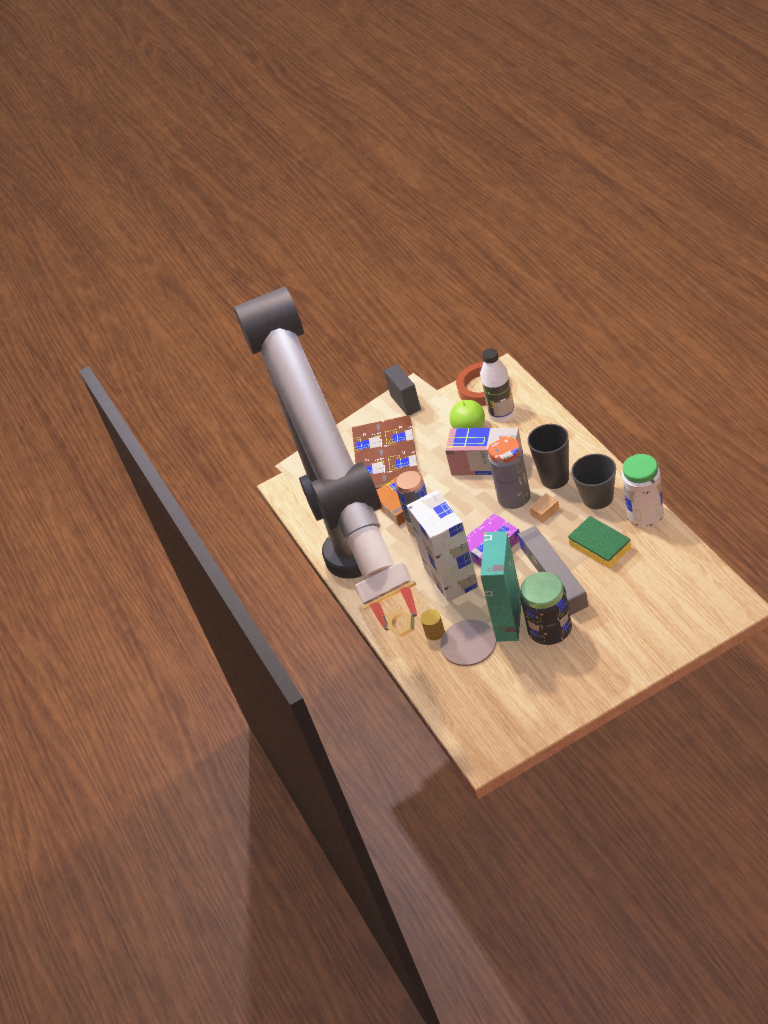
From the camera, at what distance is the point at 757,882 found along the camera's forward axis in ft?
9.41

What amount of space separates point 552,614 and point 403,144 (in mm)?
2834

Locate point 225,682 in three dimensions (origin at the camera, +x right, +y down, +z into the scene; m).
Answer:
(-0.379, 0.407, 3.488)

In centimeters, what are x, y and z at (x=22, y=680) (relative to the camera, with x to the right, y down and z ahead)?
(-89.8, 41.9, 362.6)

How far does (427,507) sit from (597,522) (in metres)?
0.33

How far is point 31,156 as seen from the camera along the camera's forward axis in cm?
535.5

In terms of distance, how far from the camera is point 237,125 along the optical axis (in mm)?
5204

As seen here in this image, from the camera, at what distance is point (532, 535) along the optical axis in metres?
2.63

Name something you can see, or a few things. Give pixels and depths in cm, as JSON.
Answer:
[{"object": "jar", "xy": [545, 608], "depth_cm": 244.2}, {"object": "coaster", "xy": [468, 642], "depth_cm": 254.8}]

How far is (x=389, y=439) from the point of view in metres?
2.92

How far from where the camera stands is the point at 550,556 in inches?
102.09

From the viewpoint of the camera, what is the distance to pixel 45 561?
12.782 ft

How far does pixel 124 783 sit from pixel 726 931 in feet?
4.52

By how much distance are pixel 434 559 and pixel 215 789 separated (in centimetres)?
102.0

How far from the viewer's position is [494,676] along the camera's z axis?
2493 millimetres

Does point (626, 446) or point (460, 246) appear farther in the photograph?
point (460, 246)

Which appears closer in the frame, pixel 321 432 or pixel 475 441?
pixel 321 432

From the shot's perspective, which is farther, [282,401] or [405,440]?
[405,440]
